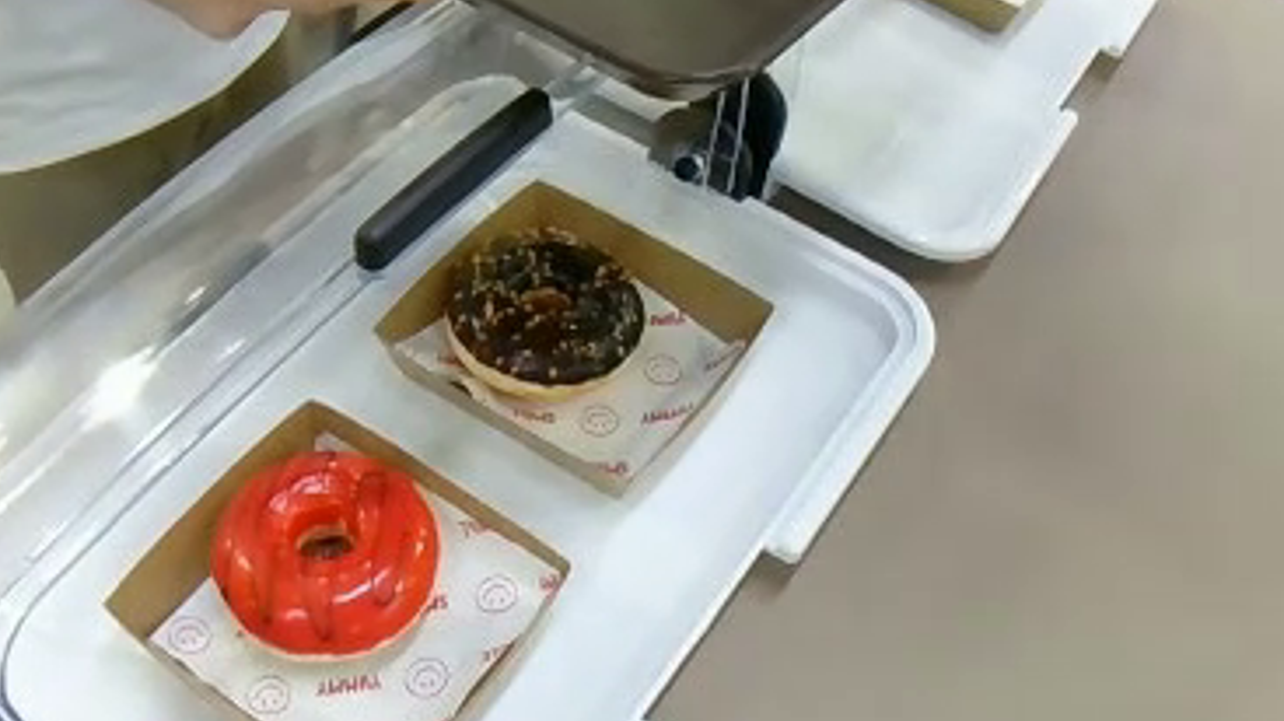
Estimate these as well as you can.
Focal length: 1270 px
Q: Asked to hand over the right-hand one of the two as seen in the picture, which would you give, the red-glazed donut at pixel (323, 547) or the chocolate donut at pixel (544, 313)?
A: The chocolate donut.
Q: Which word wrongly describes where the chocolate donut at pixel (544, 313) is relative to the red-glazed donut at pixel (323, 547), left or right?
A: Left.
